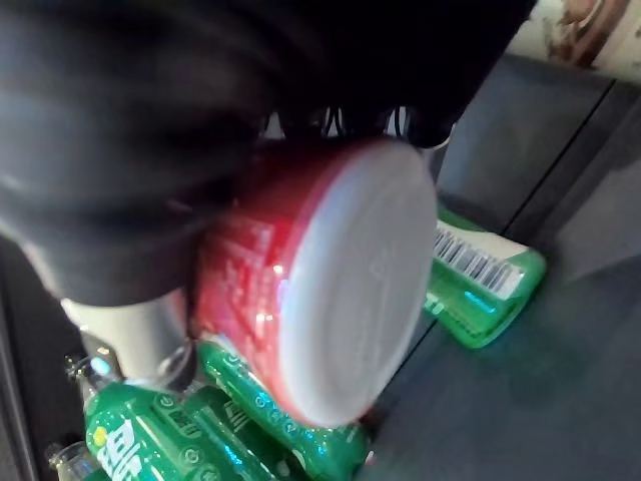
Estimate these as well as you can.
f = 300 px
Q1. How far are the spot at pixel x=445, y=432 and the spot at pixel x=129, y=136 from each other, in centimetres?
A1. The distance is about 16.3 centimetres.

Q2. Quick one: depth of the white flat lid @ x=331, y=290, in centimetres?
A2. Somewhere near 6.3 centimetres.

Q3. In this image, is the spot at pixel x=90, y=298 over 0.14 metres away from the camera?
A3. No.

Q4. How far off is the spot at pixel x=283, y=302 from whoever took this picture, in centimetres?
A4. The camera is 6.1 centimetres from the spot at pixel x=283, y=302.

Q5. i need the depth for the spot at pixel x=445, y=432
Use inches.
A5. 5.5 inches from the camera.

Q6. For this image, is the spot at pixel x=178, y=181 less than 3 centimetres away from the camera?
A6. No.

